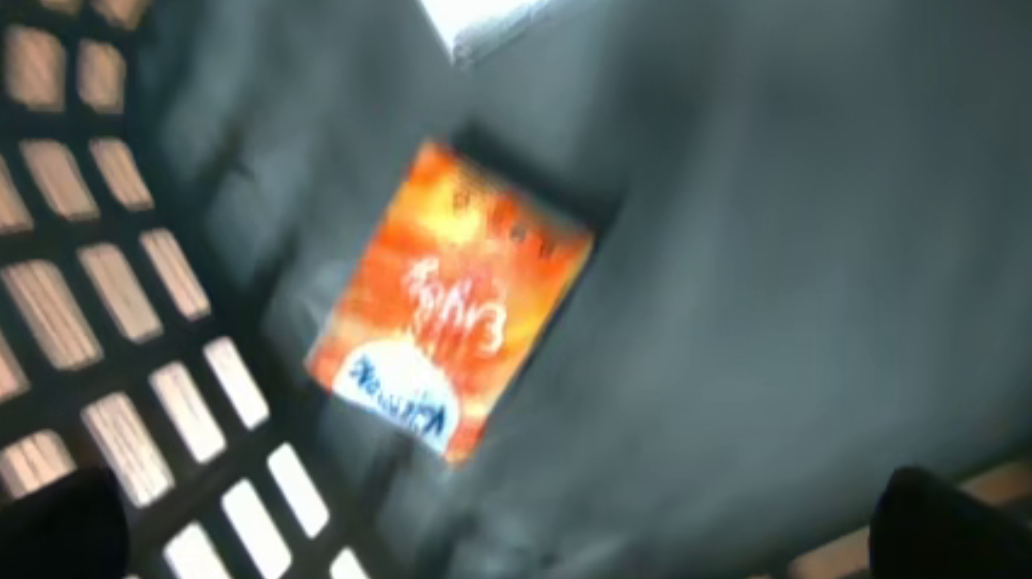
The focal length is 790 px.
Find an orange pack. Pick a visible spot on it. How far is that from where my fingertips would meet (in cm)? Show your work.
Where the fingertips would meet: at (485, 509), depth ≈ 9.5 cm
Orange pack: at (473, 258), depth ≈ 20.4 cm
Forward = object depth − fingertip depth = 20.4 − 9.5 = 10.9 cm
Right of the fingertips ≈ -0.4 cm
Down from the fingertips ≈ -2.7 cm
Total distance = √(forward² + right² + down²) = √(10.9² + (-0.4)² + (-2.7)²) = 11.2 cm
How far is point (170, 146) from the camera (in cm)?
23.9
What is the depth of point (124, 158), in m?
0.225
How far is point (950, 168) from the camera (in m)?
0.213
